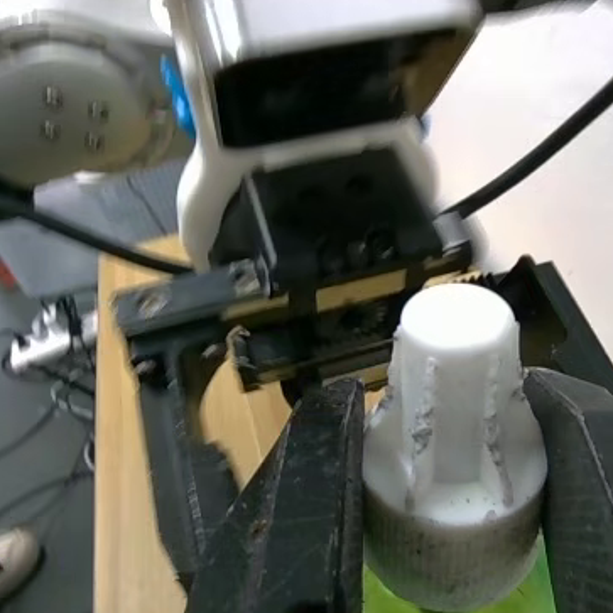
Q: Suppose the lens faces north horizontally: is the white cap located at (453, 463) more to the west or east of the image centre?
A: East
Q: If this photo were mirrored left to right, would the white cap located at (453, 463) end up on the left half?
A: Yes
